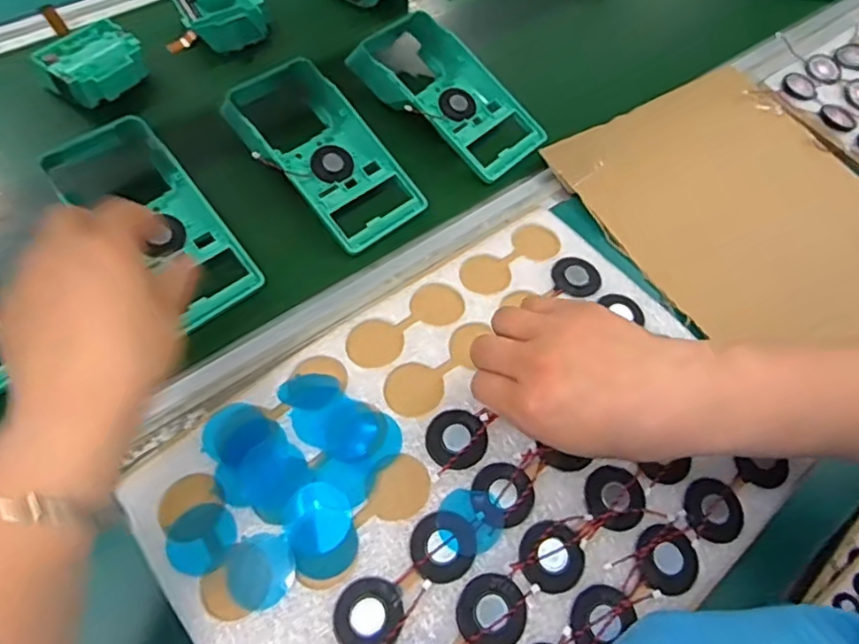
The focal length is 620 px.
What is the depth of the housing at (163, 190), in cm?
46.7
